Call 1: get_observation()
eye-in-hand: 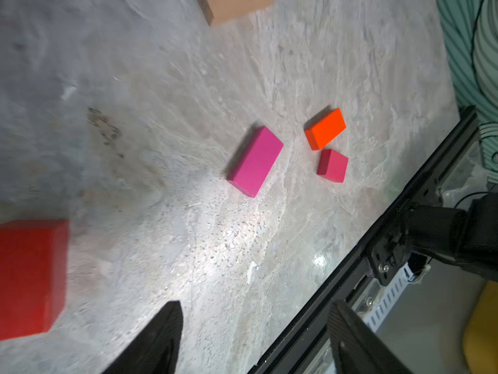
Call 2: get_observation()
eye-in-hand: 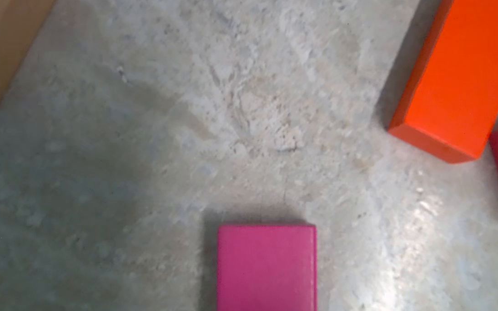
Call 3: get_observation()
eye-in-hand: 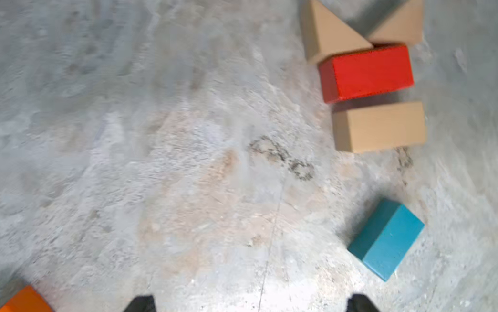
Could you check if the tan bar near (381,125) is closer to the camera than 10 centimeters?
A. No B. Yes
A
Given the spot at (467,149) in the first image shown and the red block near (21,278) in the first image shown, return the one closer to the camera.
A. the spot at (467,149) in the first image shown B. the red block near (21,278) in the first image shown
B
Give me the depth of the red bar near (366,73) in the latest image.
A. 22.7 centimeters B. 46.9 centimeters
A
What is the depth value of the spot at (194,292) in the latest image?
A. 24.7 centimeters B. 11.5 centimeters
A
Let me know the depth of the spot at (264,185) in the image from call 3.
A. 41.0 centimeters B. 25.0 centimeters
B
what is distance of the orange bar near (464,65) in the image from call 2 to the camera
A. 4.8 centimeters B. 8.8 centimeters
B
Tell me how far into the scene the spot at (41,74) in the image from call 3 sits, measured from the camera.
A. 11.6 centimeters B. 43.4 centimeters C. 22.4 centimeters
C
